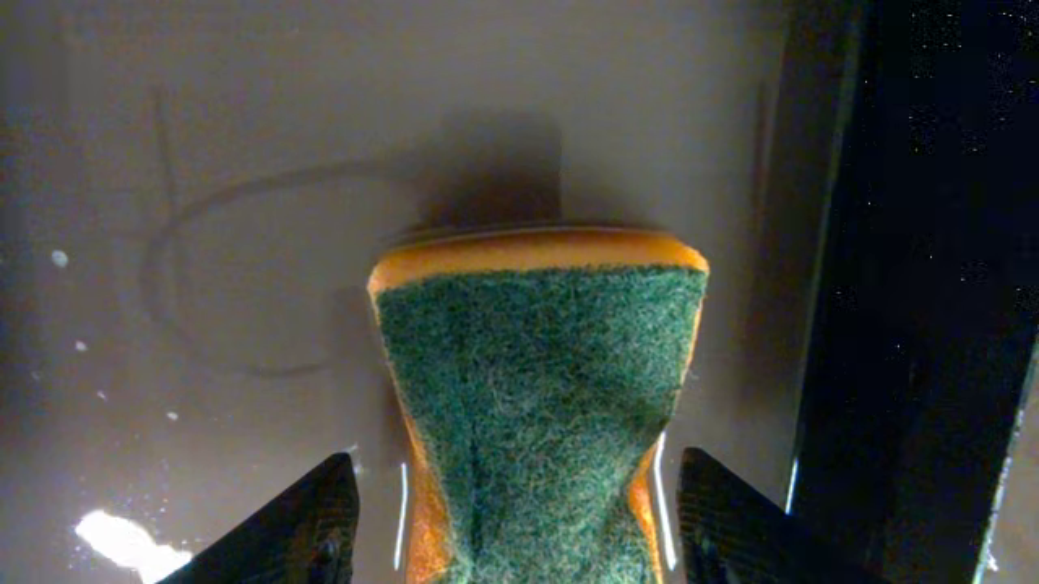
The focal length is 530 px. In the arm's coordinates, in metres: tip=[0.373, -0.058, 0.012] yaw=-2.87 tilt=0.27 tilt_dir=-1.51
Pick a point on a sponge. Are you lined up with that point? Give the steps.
Sponge: at (539, 322)
Spot straight below the gripper: (517, 479)
Gap right in the picture ≈ 0.003 m
Gap up in the picture ≈ 0.031 m
Picture right, in the arm's axes = (cos(yaw), sin(yaw)) = (cos(-2.87), sin(-2.87)) = (-0.963, -0.268)
Picture up, in the arm's axes = (-sin(yaw), cos(yaw)) = (0.268, -0.963)
Move = gap right × picture right + gap up × picture up = 0.003 × (-0.963, -0.268) + 0.031 × (0.268, -0.963) = (0.005, -0.031) m
New position = tip + move = (0.373, -0.058) + (0.005, -0.031) = (0.378, -0.089) m
Distance to move = √(0.005² + (-0.031)²) = 0.031 m
Lined up (within 0.02 m)? 0.031 ≥ 0.02, so no
